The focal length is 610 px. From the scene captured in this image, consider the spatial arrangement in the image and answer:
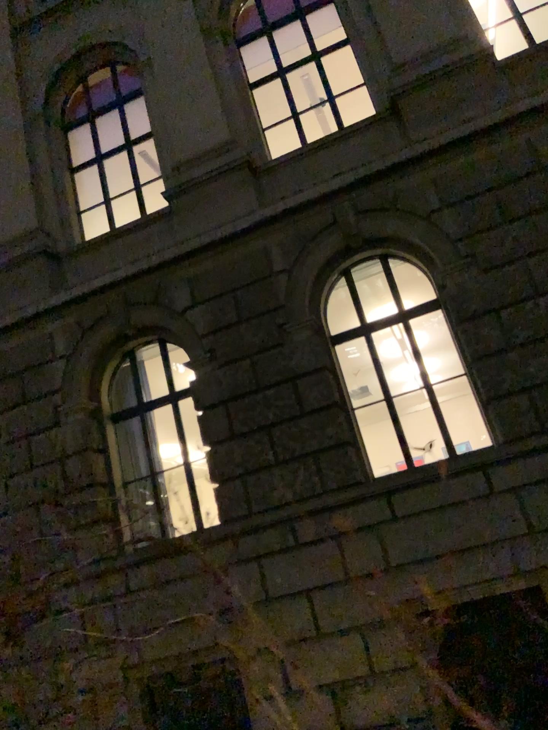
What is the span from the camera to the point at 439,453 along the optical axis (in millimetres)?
1480

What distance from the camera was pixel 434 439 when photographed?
57.3 inches

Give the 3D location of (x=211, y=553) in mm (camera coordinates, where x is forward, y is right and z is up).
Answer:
(1332, -134, -427)

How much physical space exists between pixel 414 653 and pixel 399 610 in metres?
0.07

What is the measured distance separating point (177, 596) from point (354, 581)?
1.60 ft

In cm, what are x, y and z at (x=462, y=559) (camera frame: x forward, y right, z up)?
(90, 28, -30)

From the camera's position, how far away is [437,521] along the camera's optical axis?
1160 millimetres

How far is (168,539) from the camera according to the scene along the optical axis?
4.44ft

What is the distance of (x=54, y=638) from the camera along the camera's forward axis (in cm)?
139

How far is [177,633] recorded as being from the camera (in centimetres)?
148

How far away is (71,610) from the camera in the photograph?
1403 mm

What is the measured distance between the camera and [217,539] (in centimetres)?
133

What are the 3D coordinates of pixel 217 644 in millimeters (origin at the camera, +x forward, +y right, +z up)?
(1440, -131, -677)

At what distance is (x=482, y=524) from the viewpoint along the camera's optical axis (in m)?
1.27
